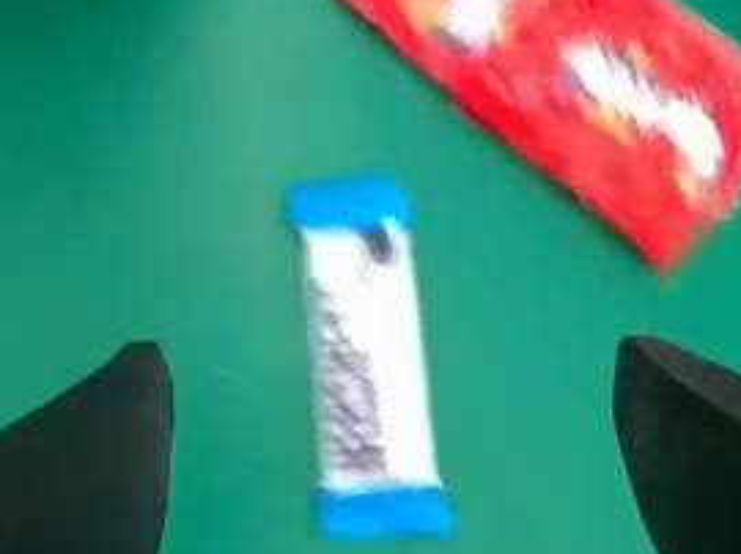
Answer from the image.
How long is the blue-white bar at (358, 360), measured along its longest visible side (inches)? Digits only.
Answer: 3.9
Can I get the width of the blue-white bar at (358, 360) (inches)? Digits only.
Answer: 1.2
Compute the depth of the red packet at (561, 26) in camera coordinates. (Unit: inches) Digits only.
Answer: 10.6
